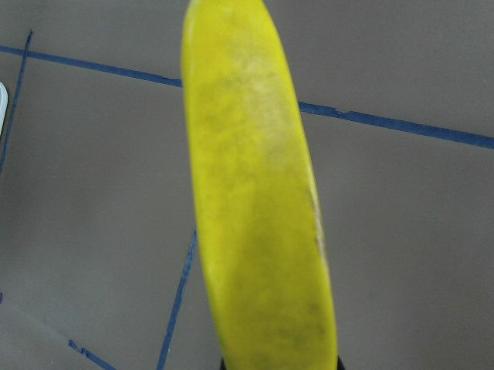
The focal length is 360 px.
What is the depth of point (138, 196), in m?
0.48
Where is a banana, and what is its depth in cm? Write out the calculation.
Location: (259, 229)
Endpoints: (194, 194), (313, 177)
Size in the image = sqrt((313 - 194)^2 + (194 - 177)^2) = 120 px
Real size ≈ 3.7 cm
Depth = focal length * real size / size in the image = 360 * 3.7 / 120 = 11.1 cm
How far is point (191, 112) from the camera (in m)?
0.12
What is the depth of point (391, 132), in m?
0.35
